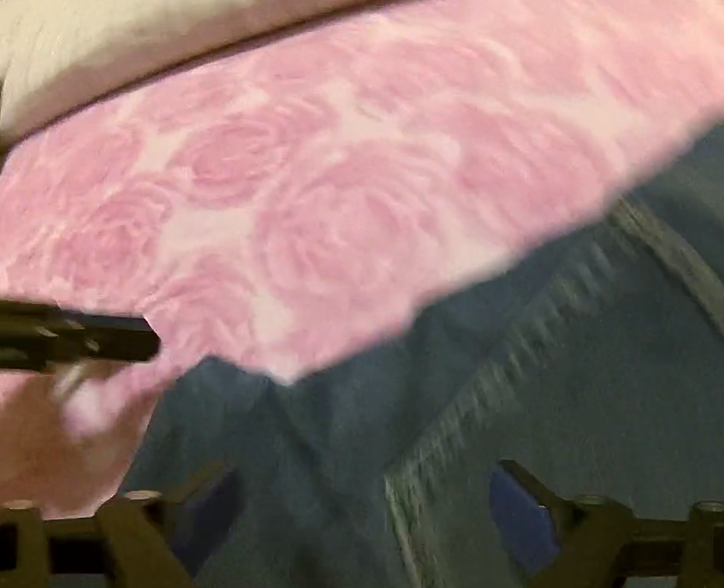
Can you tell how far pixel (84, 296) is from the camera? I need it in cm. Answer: 37.6 cm.
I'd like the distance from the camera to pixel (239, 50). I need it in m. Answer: 0.547 m.
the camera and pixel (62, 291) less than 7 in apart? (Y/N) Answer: N.
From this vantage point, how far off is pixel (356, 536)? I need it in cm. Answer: 19.5 cm.
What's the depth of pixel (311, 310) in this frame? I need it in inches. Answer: 12.0 in.
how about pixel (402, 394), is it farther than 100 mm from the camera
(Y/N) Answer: Y.
